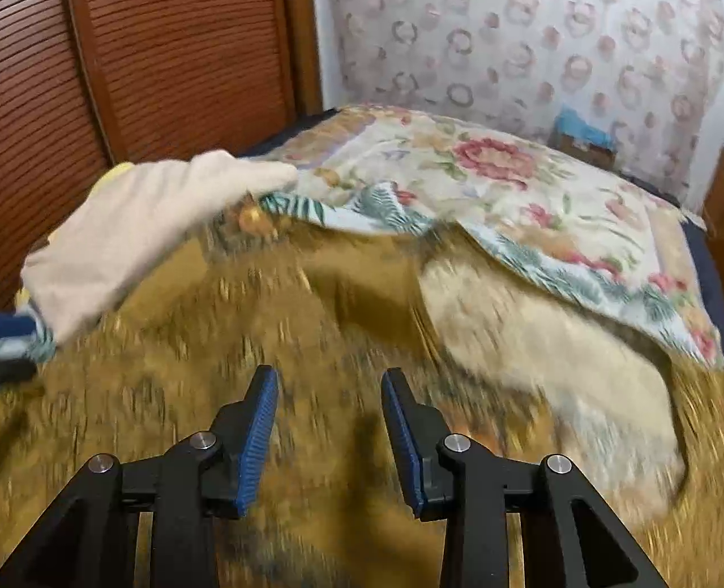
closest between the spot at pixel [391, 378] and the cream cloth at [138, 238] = spot at pixel [391, 378]
